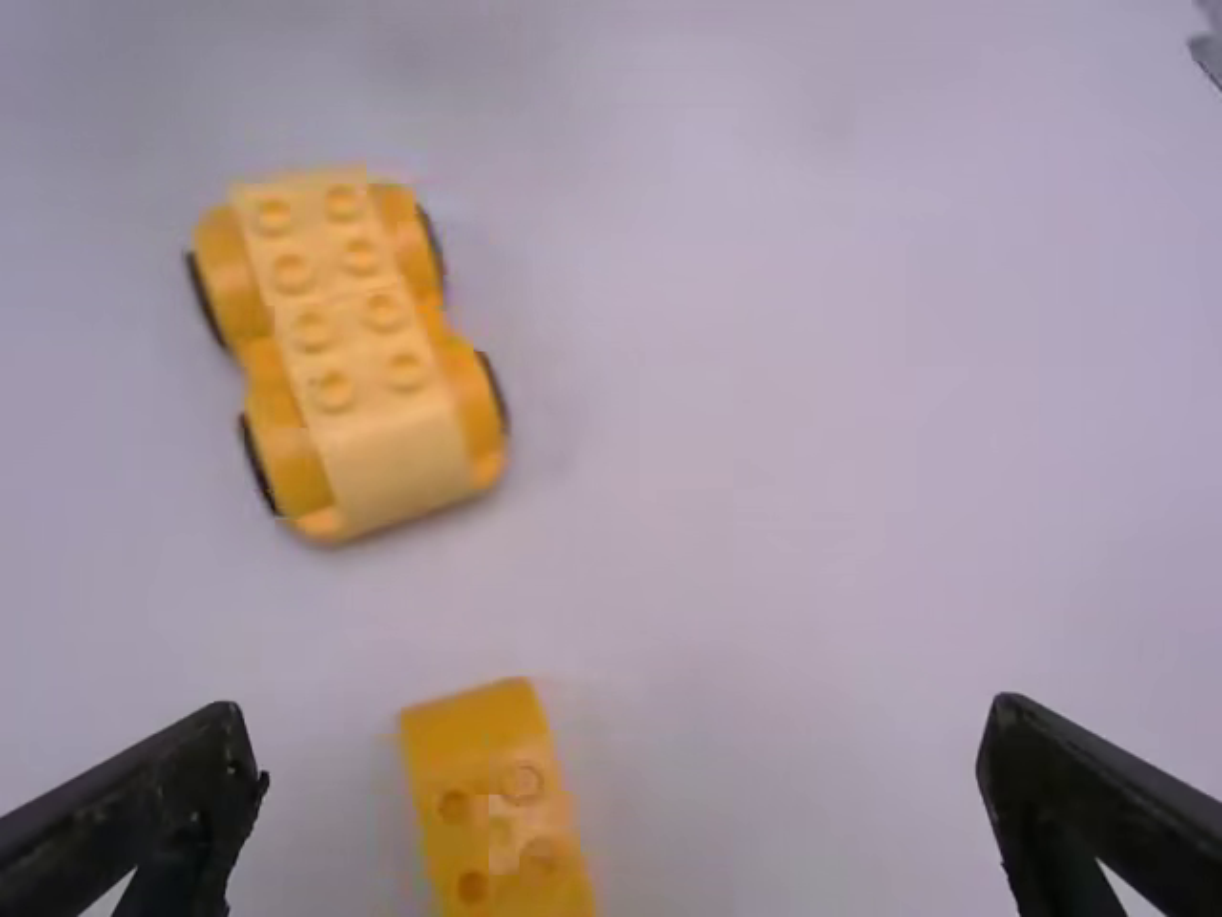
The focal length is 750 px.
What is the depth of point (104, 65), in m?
0.226
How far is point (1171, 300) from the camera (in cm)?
29.3
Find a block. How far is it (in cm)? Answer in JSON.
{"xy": [493, 803], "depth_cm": 15.6}
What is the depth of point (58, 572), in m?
0.176
